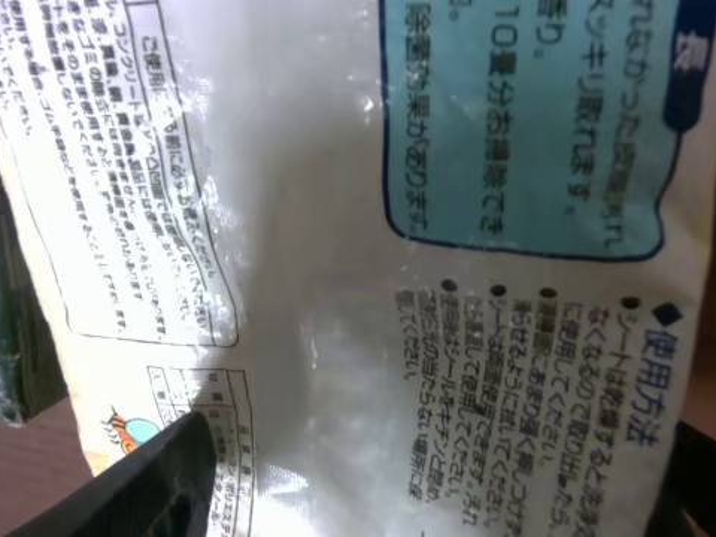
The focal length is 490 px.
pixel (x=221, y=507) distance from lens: 3.6 in
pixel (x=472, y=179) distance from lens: 2.5 in
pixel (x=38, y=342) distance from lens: 4.9 in
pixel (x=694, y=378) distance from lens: 3.9 in
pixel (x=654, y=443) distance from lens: 2.6 in
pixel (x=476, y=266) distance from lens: 2.6 in
